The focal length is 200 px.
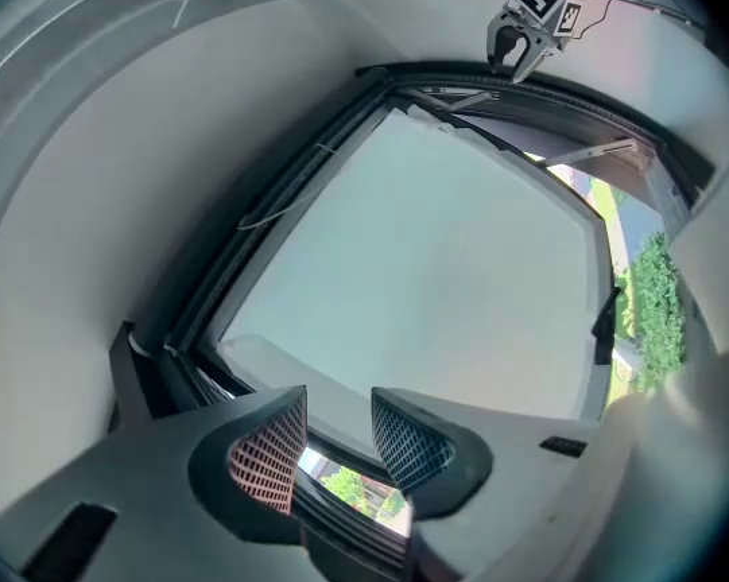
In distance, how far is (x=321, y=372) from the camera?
30.1cm

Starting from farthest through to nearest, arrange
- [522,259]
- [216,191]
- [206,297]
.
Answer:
[522,259] > [216,191] > [206,297]

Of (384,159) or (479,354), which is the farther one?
(384,159)

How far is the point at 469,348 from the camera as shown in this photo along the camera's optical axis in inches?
13.00

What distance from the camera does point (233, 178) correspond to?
314 millimetres

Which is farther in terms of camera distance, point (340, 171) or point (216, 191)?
point (340, 171)

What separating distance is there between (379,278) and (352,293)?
0.176 feet

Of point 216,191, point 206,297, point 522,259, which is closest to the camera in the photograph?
point 206,297

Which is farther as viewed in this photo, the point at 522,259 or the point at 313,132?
the point at 522,259

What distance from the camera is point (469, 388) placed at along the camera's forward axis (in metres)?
0.31

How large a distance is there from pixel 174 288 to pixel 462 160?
66.1cm

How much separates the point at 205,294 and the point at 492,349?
1.539 feet

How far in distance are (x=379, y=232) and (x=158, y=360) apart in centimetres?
41.4

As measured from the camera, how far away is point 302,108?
1.210 feet

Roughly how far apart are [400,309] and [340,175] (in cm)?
31.3

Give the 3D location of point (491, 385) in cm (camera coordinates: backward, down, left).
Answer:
(-31.4, 16.5, -22.3)

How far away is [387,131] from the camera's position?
465 millimetres

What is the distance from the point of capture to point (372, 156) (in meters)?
0.43

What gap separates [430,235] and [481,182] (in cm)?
23.2

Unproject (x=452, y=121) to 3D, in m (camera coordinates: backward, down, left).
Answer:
(-0.454, -0.469, -0.258)

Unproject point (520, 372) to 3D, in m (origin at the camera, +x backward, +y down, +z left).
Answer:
(-0.324, 0.152, -0.294)

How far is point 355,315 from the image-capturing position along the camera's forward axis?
0.33m

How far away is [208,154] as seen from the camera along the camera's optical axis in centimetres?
25.1
